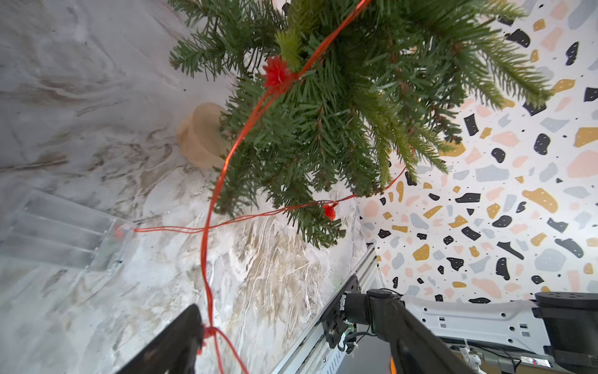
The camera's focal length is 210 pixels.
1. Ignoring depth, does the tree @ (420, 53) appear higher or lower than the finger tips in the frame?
higher
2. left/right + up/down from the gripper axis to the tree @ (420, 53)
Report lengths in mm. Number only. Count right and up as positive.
[82, 103]
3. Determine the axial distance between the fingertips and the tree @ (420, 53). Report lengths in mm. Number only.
99
